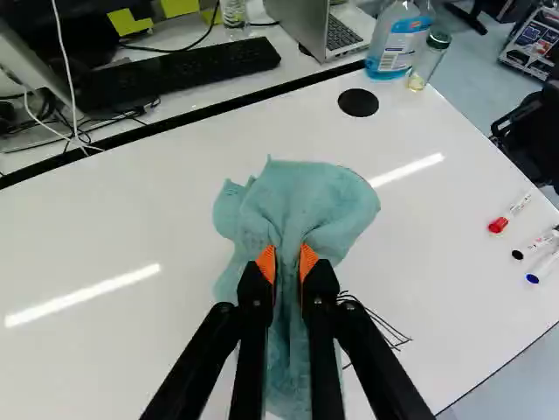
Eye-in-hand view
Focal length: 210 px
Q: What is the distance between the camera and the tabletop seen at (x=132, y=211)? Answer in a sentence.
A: In this image, the depth of the tabletop seen at (x=132, y=211) is roughly 13.9 inches.
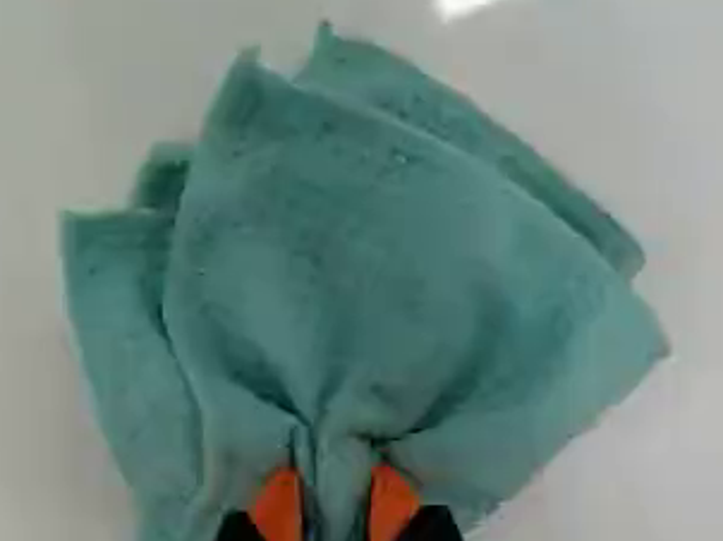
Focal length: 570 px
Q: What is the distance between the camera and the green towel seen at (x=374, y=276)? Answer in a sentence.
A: In this image, the depth of the green towel seen at (x=374, y=276) is roughly 6.7 inches.
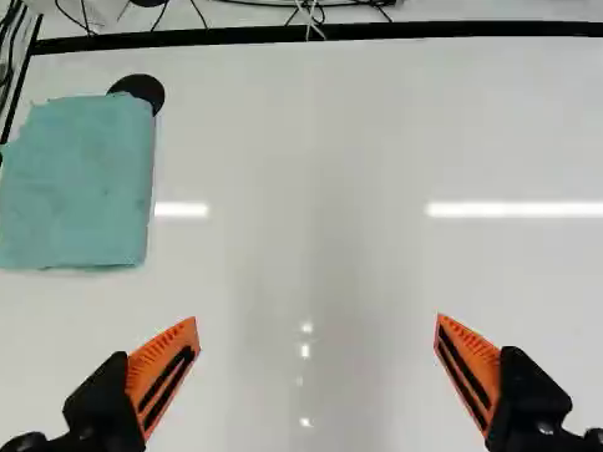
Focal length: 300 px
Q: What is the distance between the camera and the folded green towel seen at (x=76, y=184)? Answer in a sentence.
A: In this image, the depth of the folded green towel seen at (x=76, y=184) is roughly 16.0 inches.
